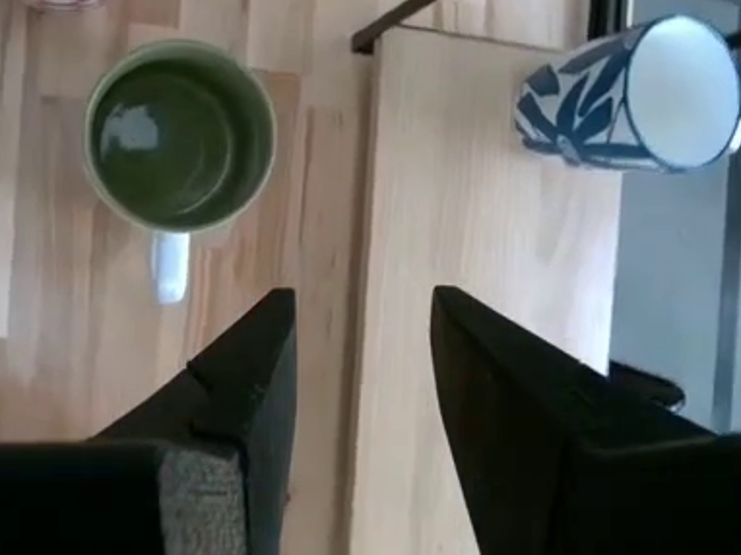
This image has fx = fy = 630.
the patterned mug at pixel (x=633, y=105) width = 7 cm
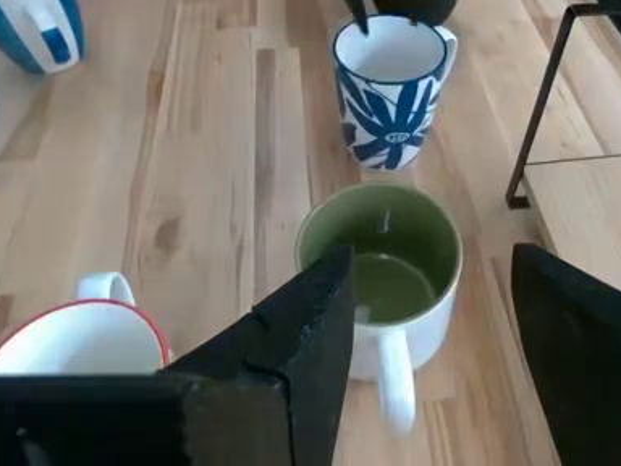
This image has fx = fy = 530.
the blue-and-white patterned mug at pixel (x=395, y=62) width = 7 cm
